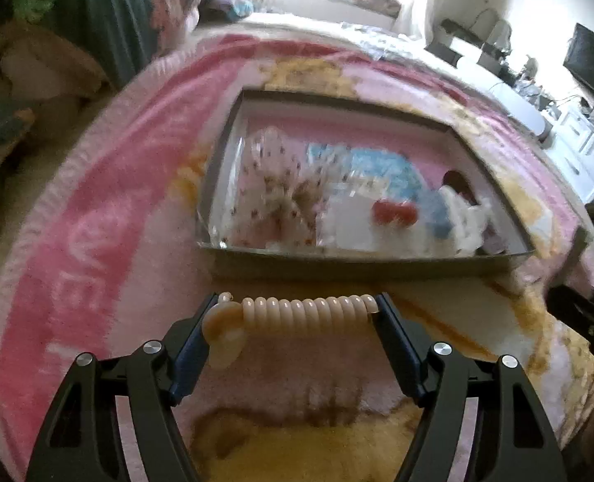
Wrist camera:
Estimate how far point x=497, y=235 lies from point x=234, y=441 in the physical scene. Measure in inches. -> Roughly 10.4 inches.
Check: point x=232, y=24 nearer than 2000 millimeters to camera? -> Yes.
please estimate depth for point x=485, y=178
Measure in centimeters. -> Roughly 24.8 centimeters.
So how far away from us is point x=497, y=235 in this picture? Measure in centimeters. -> Roughly 18.6 centimeters.
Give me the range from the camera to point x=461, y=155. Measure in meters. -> Roughly 0.287 meters.
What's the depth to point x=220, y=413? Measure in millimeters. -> Roughly 109 millimeters.
